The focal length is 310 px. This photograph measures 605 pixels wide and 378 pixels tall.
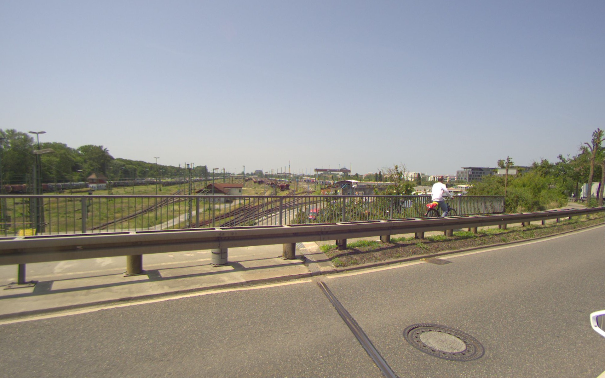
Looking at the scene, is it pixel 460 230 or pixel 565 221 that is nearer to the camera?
pixel 460 230

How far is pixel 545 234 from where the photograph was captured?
10.9 metres

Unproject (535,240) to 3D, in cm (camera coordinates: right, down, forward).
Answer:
(717, 146, 964)

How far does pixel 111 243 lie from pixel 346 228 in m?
4.23

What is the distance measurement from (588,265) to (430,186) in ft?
14.7

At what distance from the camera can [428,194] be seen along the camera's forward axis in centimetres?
1028

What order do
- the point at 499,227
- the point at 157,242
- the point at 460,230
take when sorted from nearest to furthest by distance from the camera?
the point at 157,242, the point at 460,230, the point at 499,227

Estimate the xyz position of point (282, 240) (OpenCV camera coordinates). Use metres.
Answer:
(-0.41, 0.87, 5.70)

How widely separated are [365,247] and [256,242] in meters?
2.64

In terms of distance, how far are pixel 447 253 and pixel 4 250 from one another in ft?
26.3

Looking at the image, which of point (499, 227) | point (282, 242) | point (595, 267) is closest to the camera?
point (282, 242)

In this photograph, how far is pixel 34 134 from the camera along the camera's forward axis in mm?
24077

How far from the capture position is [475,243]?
847cm

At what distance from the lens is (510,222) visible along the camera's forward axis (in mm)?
12295

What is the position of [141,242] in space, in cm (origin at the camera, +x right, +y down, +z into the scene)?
(-241, 73, 459)

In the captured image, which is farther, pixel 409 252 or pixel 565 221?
pixel 565 221

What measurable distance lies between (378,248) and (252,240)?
120 inches

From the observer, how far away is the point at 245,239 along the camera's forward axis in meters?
5.40

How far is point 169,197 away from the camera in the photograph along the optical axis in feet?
24.5

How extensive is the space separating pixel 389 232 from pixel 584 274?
11.9 ft

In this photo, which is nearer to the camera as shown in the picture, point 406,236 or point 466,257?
point 466,257

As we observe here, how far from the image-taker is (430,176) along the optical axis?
409 inches

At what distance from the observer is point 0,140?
150 feet
